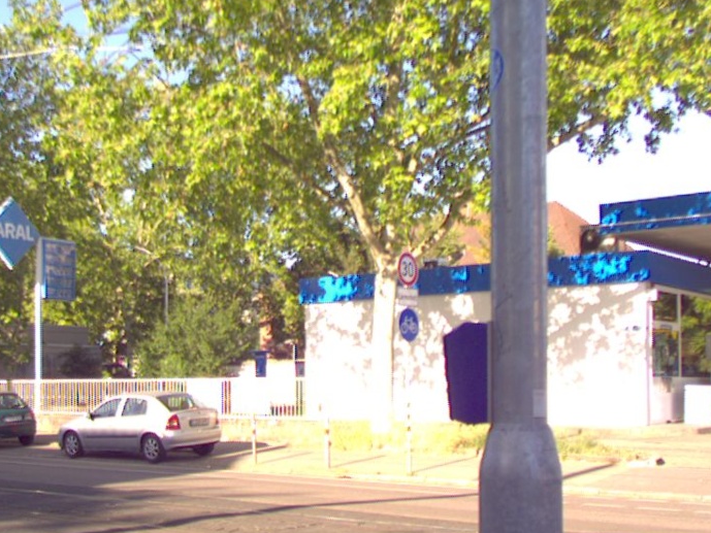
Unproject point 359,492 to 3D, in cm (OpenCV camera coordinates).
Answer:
(5, 311, 1440)

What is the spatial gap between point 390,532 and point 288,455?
12108 mm

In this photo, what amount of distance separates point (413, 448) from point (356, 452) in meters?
1.26

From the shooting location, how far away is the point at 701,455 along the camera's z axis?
1908cm

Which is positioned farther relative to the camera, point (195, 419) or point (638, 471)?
point (195, 419)

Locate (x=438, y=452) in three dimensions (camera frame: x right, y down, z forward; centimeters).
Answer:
(158, 352, 2005)

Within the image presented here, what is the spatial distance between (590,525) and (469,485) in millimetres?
6346

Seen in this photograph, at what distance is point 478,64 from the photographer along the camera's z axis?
194 cm

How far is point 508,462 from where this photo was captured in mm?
18891

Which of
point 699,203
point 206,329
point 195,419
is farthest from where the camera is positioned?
point 206,329

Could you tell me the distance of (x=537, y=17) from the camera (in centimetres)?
197

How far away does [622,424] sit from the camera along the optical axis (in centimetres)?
2363

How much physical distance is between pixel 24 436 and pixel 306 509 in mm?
16123

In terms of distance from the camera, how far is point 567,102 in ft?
6.45

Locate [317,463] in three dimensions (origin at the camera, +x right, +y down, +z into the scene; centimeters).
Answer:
(-76, 371, 1975)

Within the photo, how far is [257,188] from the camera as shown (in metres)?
22.9

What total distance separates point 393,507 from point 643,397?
13.0 m

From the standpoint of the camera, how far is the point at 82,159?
2235cm

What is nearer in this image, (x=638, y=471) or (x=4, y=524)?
(x=4, y=524)

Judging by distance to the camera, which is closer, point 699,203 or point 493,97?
point 493,97

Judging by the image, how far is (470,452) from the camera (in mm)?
19689

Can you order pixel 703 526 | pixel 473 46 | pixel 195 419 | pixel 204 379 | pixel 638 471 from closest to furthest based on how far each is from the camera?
pixel 473 46 → pixel 703 526 → pixel 638 471 → pixel 195 419 → pixel 204 379

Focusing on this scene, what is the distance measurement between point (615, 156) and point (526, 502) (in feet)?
31.5
